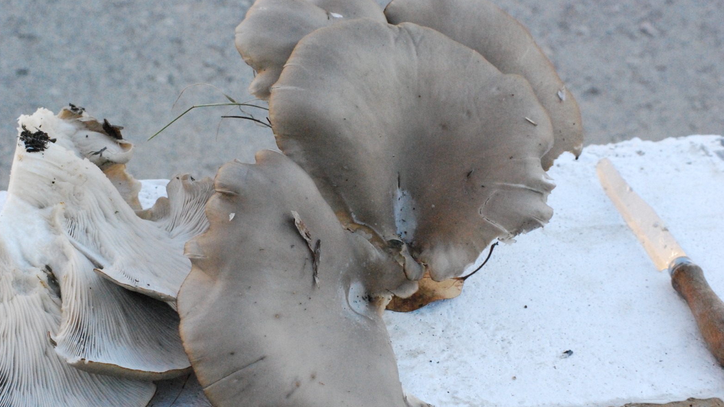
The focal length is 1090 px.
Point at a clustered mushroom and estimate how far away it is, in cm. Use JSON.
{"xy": [70, 289], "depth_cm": 67.6}
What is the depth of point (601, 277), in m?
0.847
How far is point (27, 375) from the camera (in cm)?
67.2
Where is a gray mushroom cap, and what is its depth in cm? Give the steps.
Pixel: (416, 138)
Edges: (289, 59), (544, 220)
Span in pixels = √((544 - 289)² + (220 - 59)²) = 302 px
Physical span ≈ 19.1 cm
Depth = focal length · physical span / span in pixels = 1090 · 19.1 / 302 = 68.9 cm
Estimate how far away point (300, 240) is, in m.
0.633
